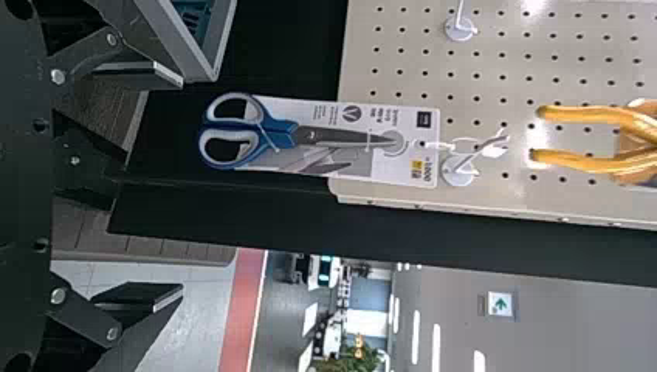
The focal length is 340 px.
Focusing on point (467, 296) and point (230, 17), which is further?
point (467, 296)

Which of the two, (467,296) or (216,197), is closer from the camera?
(216,197)

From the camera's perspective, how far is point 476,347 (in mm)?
3285

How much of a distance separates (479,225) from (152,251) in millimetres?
464

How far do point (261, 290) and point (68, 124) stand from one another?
2.750m

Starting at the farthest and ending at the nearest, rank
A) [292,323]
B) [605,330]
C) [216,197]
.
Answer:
[292,323]
[605,330]
[216,197]

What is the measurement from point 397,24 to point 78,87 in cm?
36.4

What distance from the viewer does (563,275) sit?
14.00 inches

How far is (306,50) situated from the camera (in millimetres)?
443

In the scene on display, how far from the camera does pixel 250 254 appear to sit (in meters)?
2.788

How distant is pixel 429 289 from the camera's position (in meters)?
3.667

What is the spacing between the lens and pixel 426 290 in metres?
3.674

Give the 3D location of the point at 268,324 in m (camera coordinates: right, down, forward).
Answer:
(-0.563, 1.218, 2.909)

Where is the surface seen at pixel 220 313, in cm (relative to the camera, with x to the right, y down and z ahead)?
(-82.7, 94.9, 245.4)

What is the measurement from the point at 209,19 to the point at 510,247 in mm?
401

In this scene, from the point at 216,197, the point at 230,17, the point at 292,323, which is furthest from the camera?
the point at 292,323

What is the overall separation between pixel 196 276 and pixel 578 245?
2119 millimetres

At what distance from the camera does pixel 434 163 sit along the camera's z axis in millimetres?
275

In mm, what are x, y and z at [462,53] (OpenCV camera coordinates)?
(150, -153, 390)

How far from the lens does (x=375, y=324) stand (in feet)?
12.690

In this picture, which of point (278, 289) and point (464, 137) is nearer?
point (464, 137)

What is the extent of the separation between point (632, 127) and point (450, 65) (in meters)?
0.183

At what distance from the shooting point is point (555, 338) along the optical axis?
2863mm
